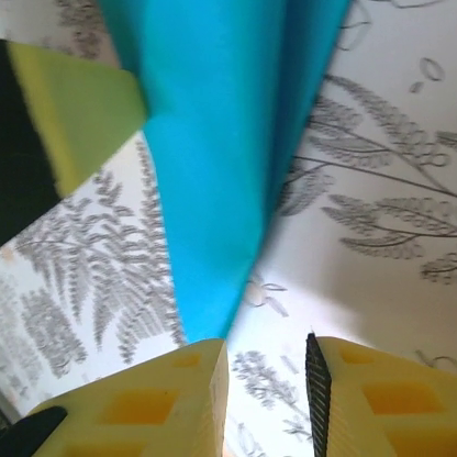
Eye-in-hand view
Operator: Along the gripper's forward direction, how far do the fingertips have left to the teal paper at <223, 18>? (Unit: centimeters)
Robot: 2.9 centimeters
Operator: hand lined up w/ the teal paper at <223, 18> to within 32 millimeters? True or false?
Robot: false
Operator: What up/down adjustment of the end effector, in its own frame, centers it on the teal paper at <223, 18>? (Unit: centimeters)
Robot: 6.7 centimeters up
